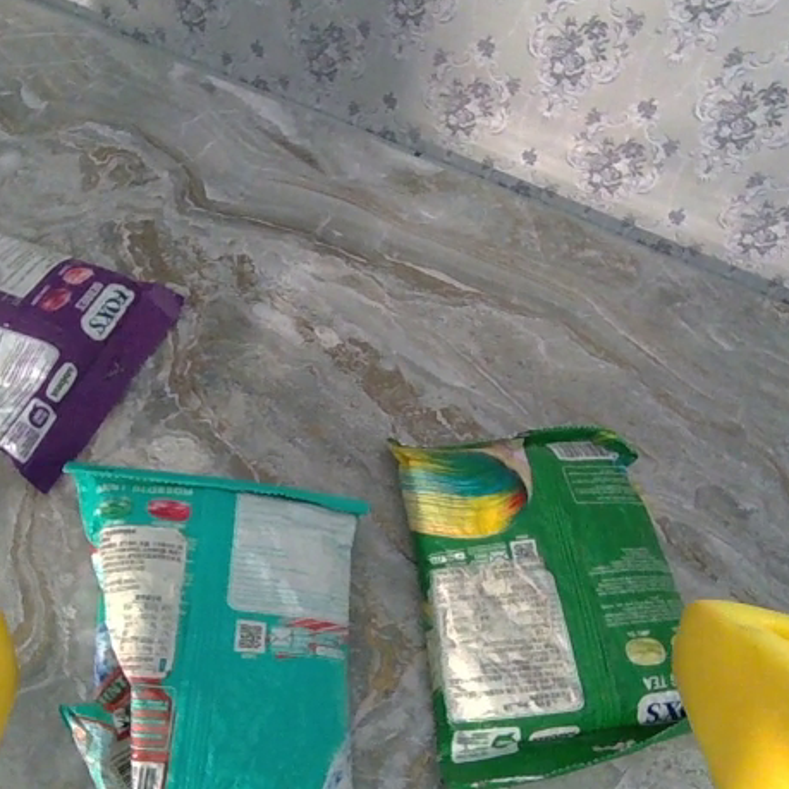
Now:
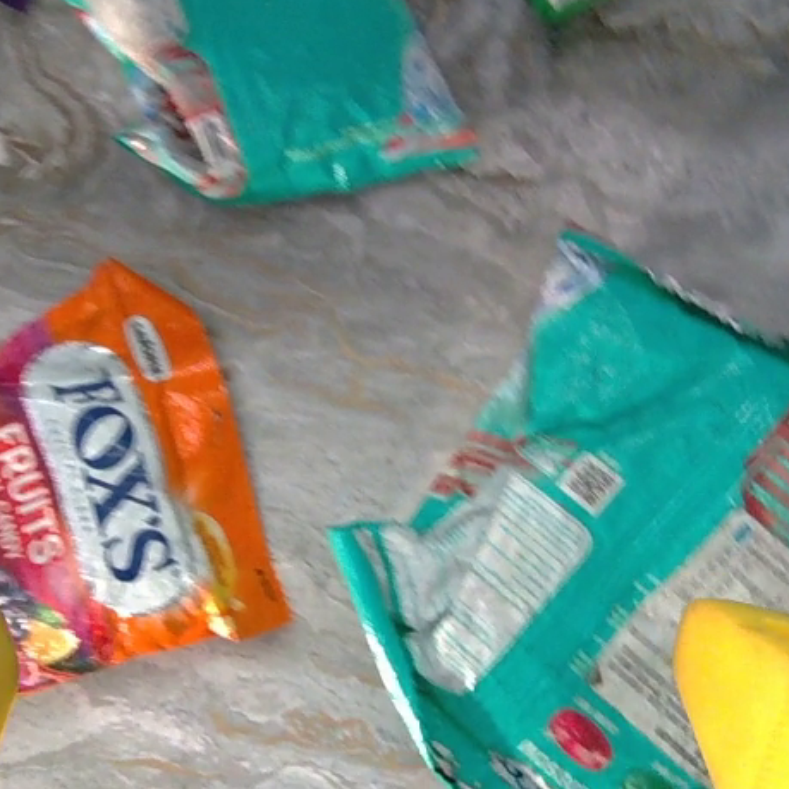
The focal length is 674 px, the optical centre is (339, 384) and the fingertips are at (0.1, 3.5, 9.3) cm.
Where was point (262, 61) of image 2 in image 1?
[218, 729]
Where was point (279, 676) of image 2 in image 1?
out of view
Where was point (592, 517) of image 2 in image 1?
out of view
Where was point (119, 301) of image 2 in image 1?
out of view
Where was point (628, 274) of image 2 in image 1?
out of view
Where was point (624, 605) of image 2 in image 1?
out of view
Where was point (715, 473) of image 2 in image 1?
out of view
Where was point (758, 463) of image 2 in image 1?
out of view
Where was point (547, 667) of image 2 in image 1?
out of view
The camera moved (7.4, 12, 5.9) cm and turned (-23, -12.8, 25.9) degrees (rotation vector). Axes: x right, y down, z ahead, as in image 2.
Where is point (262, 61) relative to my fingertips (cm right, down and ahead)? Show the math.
Same point in image 1: (218, 729)
Lens distortion: small
Without the rotation = (218, 729) rotated by (23, 12.8, -25.9) degrees = (460, 424)
Parallax in y = 424 − 61 = 363 px
Pixels from centre = 424 − 384 = 40 px
Depth = (focal length × move down − pixels from centre × move ahead) / parallax = (674 × 12 − 40 × 5.9) / 363 = (8088 − 236) / 363 = 7852 / 363 = 21.6 cm
Right of the camera ≈ -2.5 cm
Down from the camera ≈ -10.5 cm
Offset = (right, down, depth) − fingertips = (-2.5, -10.5, 21.6) − (0.1, 3.5, 9.3) = (-2.6, -14.0, 12.3) cm
Is that point where the fingertips would close? no
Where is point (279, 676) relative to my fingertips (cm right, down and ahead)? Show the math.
Same point in image 1: out of view, so can't triangulate
Depth by eye ≈ 21.6 cm
Right of the camera = (x − centre x) × depth / focal length = (279 − 339) × 21.6 / 674 = -1.9 cm
Down from the camera = (y − centre y) × depth / focal length = (676 − 384) × 21.6 / 674 = 9.4 cm
Offset = (right, down, depth) − fingertips = (-1.9, 9.4, 21.6) − (0.1, 3.5, 9.3) = (-2.0, 5.9, 12.3) cm
Is that point where the fingertips would close? no
